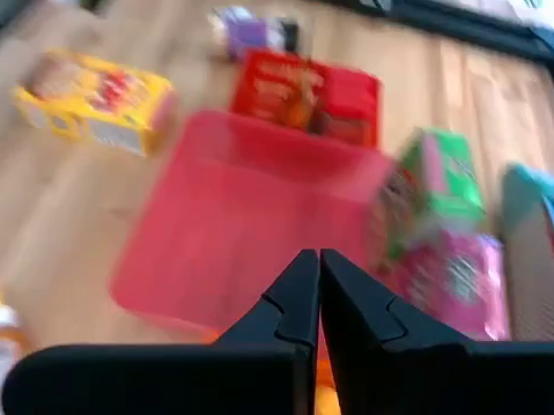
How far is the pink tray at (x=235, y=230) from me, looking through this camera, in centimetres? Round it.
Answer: 35
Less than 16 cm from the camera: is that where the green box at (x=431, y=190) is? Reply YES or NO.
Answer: NO
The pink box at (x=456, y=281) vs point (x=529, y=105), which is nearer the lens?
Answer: pink box at (x=456, y=281)
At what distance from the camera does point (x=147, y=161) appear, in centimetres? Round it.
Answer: 38
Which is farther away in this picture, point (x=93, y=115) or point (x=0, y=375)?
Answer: point (x=93, y=115)
